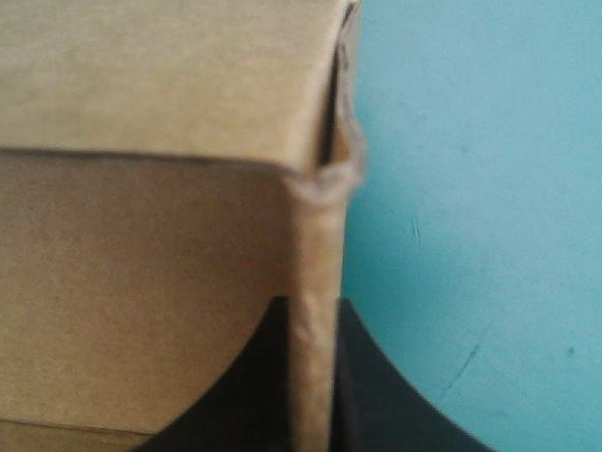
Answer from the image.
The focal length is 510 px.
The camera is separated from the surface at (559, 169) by 8 in.
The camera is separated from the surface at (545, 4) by 8 in.
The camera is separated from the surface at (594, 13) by 8 in.
